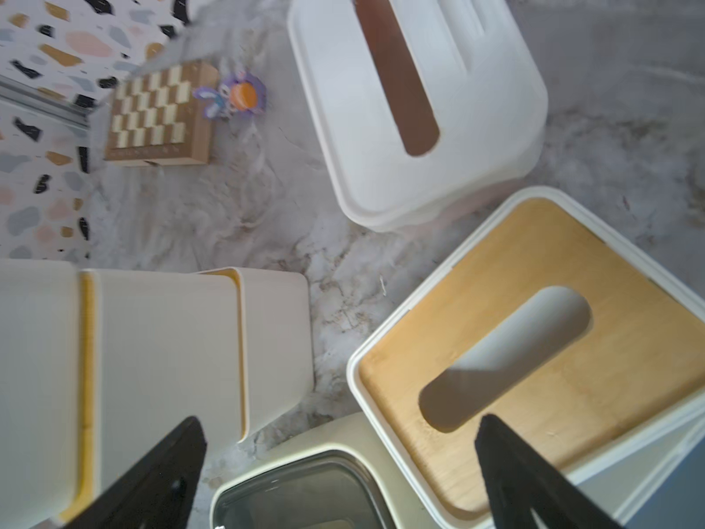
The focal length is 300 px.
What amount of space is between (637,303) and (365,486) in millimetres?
188

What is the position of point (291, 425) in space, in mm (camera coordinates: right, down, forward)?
(-67, 162, 318)

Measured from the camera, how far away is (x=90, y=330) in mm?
148

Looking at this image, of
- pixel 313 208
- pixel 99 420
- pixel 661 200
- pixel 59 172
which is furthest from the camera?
pixel 59 172

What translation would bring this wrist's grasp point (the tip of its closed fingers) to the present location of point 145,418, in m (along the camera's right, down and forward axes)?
(-0.110, 0.028, 0.062)

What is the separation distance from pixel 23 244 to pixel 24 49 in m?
0.318

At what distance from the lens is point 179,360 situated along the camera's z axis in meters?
0.179

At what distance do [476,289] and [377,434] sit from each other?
0.417 feet

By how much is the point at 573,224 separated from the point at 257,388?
0.236m

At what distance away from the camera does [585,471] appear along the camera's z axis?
0.164m

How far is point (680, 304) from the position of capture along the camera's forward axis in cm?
15.1

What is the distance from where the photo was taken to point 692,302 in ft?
0.486

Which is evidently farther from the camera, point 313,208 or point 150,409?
point 313,208

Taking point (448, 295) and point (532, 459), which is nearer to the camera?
point (532, 459)

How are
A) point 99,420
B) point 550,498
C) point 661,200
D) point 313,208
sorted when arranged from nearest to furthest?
1. point 550,498
2. point 99,420
3. point 661,200
4. point 313,208

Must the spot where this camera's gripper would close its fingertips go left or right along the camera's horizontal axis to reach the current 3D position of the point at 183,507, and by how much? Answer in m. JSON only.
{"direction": "left", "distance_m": 0.045}

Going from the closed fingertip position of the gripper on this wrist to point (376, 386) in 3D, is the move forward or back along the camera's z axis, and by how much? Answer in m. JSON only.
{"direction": "forward", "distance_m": 0.124}

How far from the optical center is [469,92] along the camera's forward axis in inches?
6.57

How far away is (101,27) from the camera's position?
18.02 inches

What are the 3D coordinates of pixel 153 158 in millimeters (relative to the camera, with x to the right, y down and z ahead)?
(-289, -143, 416)

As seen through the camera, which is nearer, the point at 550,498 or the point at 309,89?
the point at 550,498

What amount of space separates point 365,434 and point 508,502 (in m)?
0.159

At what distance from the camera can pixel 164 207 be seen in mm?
447

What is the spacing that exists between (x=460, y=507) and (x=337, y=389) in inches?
5.38

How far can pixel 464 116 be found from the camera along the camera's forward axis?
0.551 ft

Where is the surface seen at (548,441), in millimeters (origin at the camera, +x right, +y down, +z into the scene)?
(112, 95, 174)

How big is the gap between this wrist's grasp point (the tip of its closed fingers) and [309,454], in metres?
0.157
